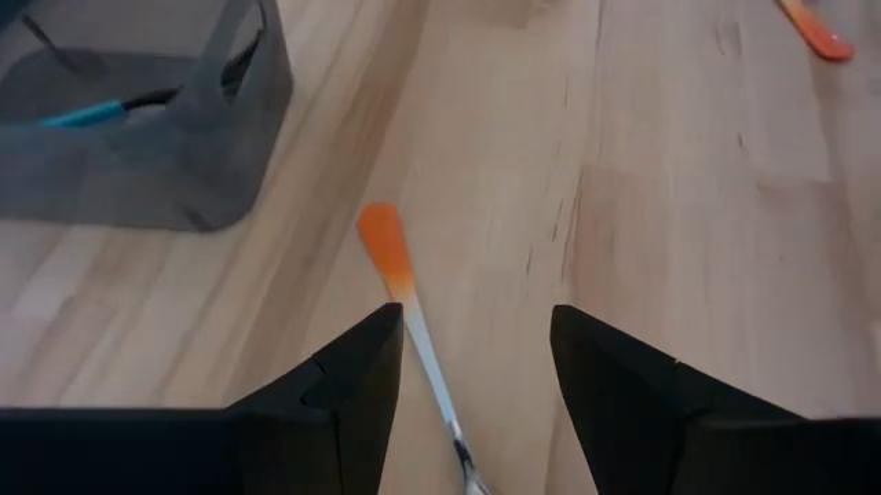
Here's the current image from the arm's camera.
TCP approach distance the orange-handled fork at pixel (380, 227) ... 12.0 cm
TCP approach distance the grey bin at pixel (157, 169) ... 8.3 cm
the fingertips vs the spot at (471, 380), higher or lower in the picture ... Higher
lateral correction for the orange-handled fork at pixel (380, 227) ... Left
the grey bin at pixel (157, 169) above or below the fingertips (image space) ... Above
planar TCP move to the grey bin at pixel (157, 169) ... Left: 12.7 cm, up: 2.5 cm
